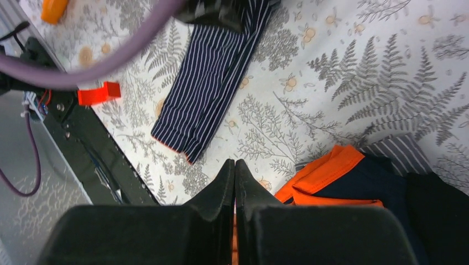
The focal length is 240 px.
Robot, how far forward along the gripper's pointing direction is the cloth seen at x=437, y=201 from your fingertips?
0.7 cm

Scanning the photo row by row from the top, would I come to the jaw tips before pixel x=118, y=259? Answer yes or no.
Yes

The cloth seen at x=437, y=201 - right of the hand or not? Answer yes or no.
Yes

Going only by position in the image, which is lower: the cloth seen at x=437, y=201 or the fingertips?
The cloth seen at x=437, y=201

